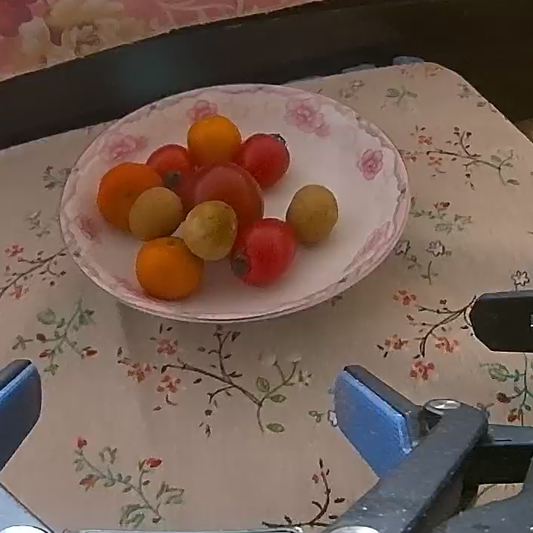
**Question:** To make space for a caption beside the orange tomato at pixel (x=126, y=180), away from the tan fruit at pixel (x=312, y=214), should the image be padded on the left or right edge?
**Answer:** left

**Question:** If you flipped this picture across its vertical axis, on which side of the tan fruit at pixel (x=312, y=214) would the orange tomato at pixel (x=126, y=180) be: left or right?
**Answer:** right

